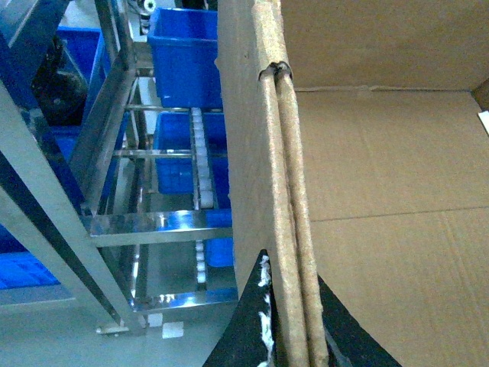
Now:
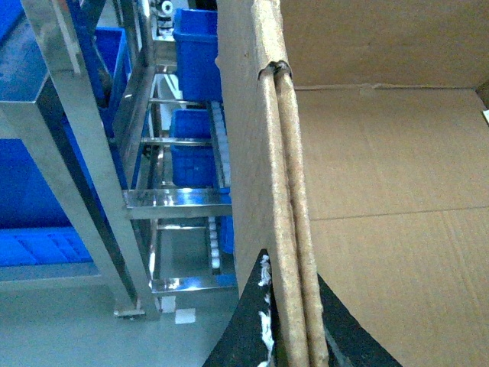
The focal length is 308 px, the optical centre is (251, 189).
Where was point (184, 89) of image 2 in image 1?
[162, 96]
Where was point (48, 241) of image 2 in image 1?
[14, 266]
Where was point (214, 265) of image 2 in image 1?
[200, 280]
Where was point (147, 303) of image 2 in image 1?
[129, 322]
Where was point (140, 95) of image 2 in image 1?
[116, 102]
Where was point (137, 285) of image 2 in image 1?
[115, 306]
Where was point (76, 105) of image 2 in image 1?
[8, 137]
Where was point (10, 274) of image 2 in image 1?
out of view
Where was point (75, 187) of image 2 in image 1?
[26, 219]
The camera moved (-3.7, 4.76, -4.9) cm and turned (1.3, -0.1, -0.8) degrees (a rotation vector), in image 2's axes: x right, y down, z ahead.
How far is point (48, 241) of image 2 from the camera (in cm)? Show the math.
In image 1: (14, 266)
Lens distortion: small
Corrected for the turn = (14, 266) rotated by (-1.3, 0.1, 0.8) degrees = (12, 270)
Parallax in x = 12 − 48 = -36 px
Pixels from centre = 12 − 251 = -239 px
Depth = (focal length × move right − pixels from centre × move ahead) ÷ parallax = (308 × (-3.7) − (-239) × (-4.9)) ÷ (-36) = (-1139.6 − 1171.1) ÷ (-36) = -2310.7 ÷ (-36) = 64.2 cm
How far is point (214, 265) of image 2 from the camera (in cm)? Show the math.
In image 1: (200, 280)
Lens distortion: small
Corrected for the turn = (200, 280) rotated by (-1.3, 0.1, 0.8) degrees = (199, 287)
Parallax in y = 287 − 265 = 22 px
Pixels from centre = 287 − 189 = 98 px
Depth = (focal length × move down − pixels from centre × move ahead) ÷ parallax = (308 × 4.76 − 98 × (-4.9)) ÷ 22 = (1466.08 − (-480.2)) ÷ 22 = 1946.28 ÷ 22 = 88.5 cm
